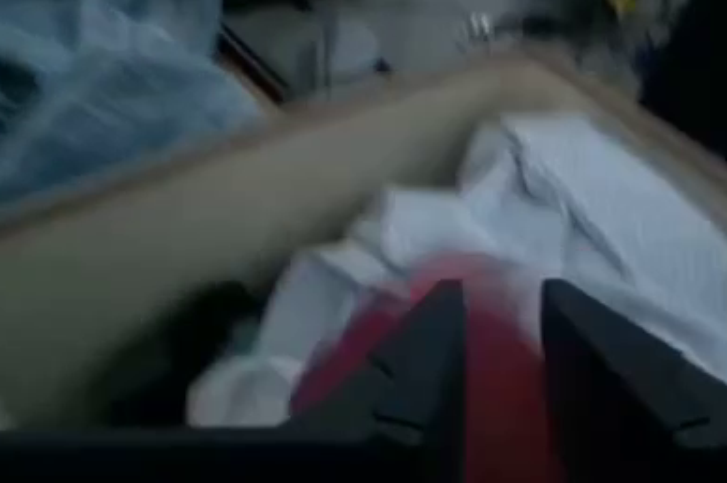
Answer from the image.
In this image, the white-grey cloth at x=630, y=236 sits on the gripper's right.
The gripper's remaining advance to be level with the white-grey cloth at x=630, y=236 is 14.6 cm.
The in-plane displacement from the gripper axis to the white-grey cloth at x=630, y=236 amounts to 7.0 cm right and 5.1 cm down.
